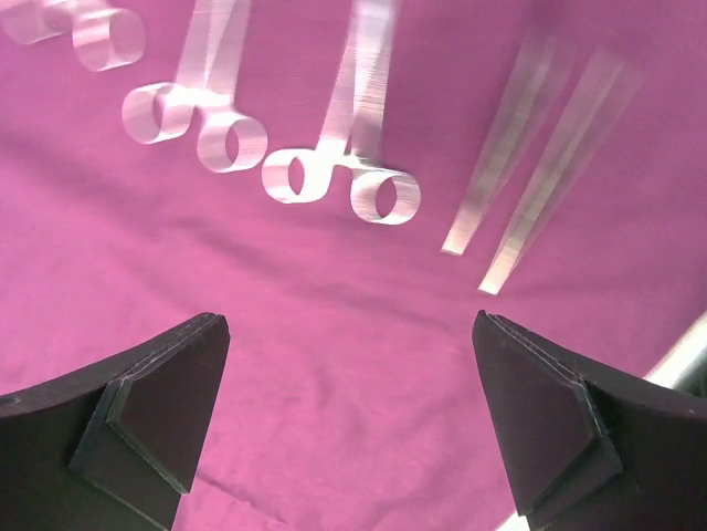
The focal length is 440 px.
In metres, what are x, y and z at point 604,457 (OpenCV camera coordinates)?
(0.044, 0.034, 0.075)

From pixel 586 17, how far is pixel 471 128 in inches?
2.67

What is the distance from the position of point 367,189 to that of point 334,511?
0.256 m

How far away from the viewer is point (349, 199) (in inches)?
9.64

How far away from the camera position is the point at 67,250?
0.945ft

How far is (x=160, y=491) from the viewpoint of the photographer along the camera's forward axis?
101 millimetres

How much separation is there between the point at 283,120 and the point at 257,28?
4.6cm

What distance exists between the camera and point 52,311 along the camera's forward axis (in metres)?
0.310

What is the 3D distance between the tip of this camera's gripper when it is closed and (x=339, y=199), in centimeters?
11.1

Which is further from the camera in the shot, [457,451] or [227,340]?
[457,451]

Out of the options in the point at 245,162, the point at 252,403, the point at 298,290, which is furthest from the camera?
the point at 252,403

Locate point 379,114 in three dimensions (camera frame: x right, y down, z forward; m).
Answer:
(0.015, -0.077, 0.225)

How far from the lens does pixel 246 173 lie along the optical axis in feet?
0.816

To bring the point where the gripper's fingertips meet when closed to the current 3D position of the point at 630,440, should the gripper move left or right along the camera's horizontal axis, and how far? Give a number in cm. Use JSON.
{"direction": "right", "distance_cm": 4.7}

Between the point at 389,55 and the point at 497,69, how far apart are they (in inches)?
2.09

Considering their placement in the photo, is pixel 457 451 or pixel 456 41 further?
pixel 457 451

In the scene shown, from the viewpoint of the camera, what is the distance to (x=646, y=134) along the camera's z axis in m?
0.209

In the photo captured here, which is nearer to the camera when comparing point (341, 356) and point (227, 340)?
point (227, 340)

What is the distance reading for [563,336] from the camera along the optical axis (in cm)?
25.6

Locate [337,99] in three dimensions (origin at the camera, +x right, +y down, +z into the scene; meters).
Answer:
(-0.007, -0.086, 0.226)

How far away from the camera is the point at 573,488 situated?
85 millimetres

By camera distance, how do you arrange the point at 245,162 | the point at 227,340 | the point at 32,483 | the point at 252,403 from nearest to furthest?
1. the point at 32,483
2. the point at 227,340
3. the point at 245,162
4. the point at 252,403

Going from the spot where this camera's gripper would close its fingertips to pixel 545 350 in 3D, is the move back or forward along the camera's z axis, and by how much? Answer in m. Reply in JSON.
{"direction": "back", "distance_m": 0.044}

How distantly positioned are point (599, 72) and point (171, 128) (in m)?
0.224

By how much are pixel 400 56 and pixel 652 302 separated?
0.627 feet

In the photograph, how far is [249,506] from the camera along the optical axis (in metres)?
0.352

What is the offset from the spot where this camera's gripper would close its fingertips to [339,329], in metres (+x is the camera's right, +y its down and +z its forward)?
(-0.004, 0.023, 0.128)
